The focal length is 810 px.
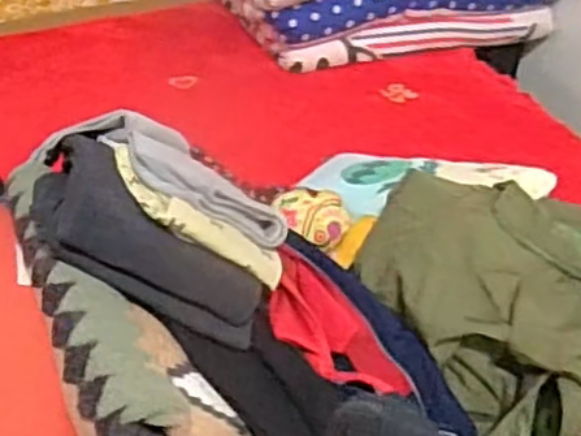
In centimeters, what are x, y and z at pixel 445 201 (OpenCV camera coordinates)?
(17.7, -2.3, 104.1)

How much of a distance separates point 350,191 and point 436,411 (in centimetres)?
34.5

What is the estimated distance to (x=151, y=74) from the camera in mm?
1729

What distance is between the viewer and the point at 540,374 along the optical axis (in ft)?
3.19

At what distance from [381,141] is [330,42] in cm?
31.6

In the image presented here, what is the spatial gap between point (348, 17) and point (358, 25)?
0.03 m

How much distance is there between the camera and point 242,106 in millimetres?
1597

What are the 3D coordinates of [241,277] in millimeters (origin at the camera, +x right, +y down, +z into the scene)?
(-55, 63, 870)

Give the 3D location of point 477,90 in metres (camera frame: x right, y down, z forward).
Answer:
(0.331, -0.239, 1.603)

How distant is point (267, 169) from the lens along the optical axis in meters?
1.48

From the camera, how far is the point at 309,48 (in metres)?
1.74

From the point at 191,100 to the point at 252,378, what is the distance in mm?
871

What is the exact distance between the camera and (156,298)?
86.2 centimetres

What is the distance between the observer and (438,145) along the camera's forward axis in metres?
1.52

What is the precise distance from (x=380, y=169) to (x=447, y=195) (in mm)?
198

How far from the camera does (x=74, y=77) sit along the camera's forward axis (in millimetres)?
1744

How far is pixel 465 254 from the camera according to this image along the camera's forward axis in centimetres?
99.0

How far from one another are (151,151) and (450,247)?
0.36 m
